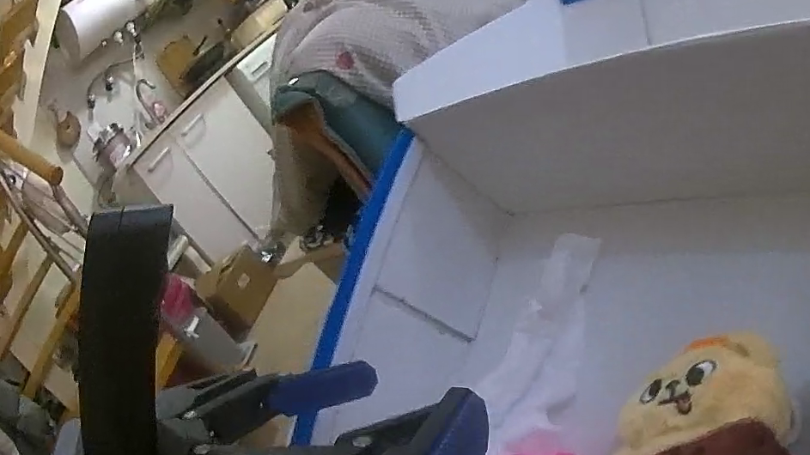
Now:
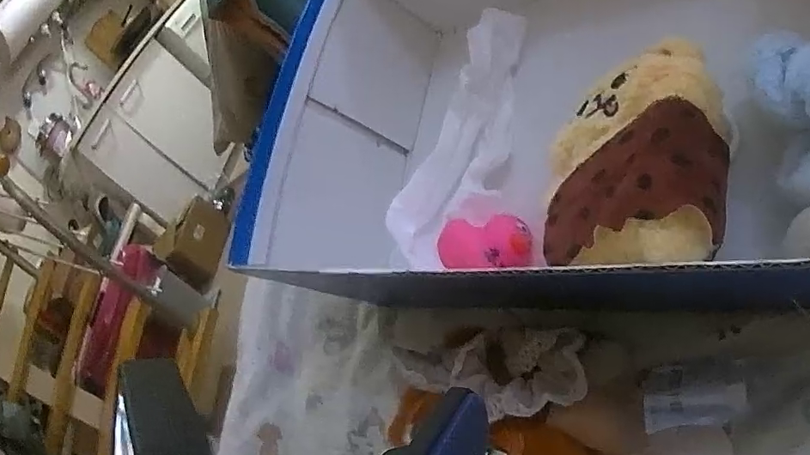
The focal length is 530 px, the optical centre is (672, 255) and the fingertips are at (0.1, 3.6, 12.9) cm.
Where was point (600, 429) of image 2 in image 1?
out of view
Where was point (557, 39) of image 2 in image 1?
[630, 265]
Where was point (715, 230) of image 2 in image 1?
out of view
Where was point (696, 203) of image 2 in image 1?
out of view
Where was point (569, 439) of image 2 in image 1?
out of view
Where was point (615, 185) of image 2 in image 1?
out of view
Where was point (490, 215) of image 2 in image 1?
[554, 452]
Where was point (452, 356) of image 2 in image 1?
out of view
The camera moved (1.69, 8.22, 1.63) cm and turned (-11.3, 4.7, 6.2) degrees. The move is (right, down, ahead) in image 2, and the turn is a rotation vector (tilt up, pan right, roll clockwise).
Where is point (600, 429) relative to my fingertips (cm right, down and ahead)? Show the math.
Same point in image 1: out of view, so can't triangulate
Depth: about 19.5 cm
Right of the camera: about -2.8 cm
Down from the camera: about 6.7 cm
Offset = (right, down, depth) - fingertips = (-2.8, 6.7, 19.5) - (0.1, 3.6, 12.9) = (-2.9, 3.1, 6.6) cm
If I closed now, would that point be between the fingertips? no
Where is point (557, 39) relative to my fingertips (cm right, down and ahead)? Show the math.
Same point in image 1: (630, 265)
Lens distortion: too large to triangulate
Depth: about 31.2 cm
Right of the camera: about -7.4 cm
Down from the camera: about -13.7 cm
Offset = (right, down, depth) - fingertips = (-7.4, -13.7, 31.2) - (0.1, 3.6, 12.9) = (-7.5, -17.3, 18.3) cm
If I closed now, would that point be between the fingertips? no
